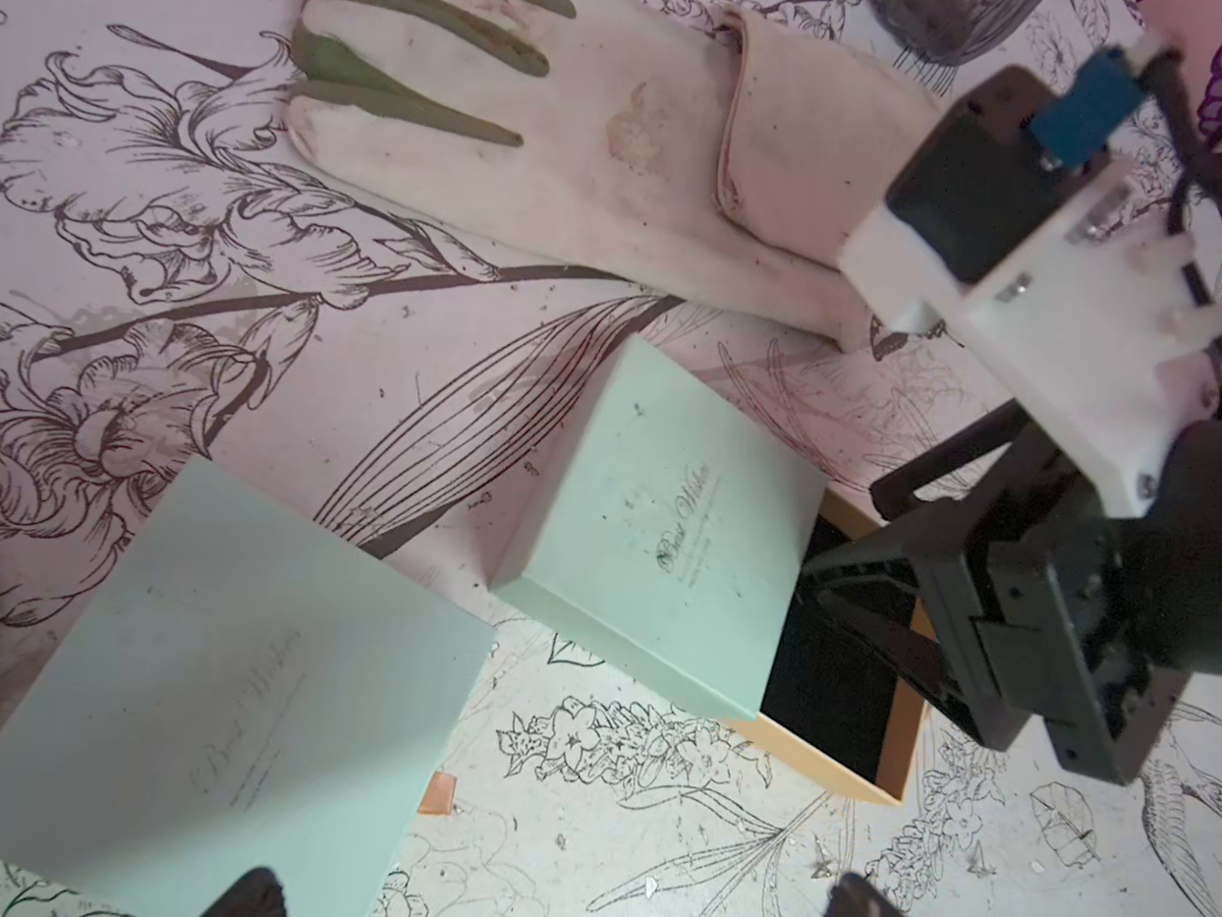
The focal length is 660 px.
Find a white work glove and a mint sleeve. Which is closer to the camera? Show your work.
White work glove: pixel (568, 160), depth: about 26.4 cm
Mint sleeve: pixel (666, 529), depth: about 21.6 cm
Depths: 21.6 < 26.4
Answer: mint sleeve
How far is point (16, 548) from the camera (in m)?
0.180
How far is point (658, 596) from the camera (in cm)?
21.0
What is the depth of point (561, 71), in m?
0.269
